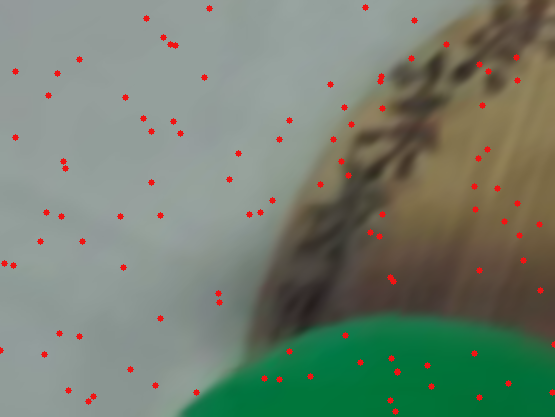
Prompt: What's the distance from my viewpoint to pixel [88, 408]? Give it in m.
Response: 0.386 m

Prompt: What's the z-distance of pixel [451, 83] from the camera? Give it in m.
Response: 0.333 m

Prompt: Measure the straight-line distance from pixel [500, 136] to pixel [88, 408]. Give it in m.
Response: 0.192 m

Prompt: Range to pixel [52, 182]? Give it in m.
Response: 0.396 m

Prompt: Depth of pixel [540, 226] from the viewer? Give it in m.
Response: 0.323 m

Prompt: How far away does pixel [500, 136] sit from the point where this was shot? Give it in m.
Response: 0.327 m

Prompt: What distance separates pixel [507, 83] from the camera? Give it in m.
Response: 0.327 m

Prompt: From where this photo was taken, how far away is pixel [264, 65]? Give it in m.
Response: 0.367 m

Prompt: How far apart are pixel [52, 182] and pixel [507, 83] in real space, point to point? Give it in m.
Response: 0.185 m

